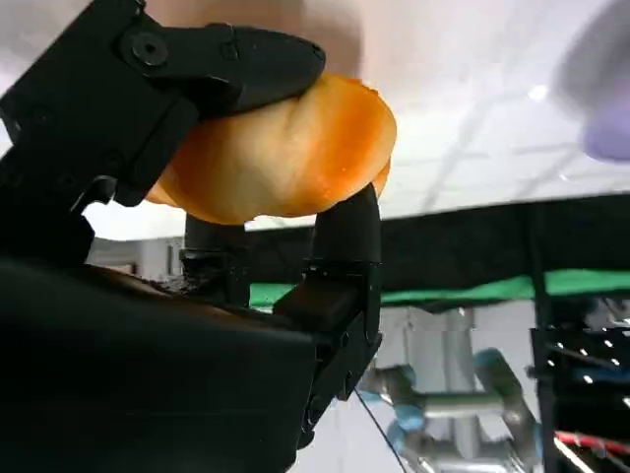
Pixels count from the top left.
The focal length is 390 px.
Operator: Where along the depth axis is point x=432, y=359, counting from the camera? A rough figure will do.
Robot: ~146 cm
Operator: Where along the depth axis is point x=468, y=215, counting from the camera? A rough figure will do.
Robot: ~72 cm
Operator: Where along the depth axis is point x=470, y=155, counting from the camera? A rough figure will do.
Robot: ~27 cm
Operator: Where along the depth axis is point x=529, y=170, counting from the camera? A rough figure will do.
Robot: ~30 cm
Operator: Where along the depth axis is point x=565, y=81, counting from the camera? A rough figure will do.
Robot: ~17 cm
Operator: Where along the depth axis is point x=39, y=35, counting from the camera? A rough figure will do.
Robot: ~13 cm
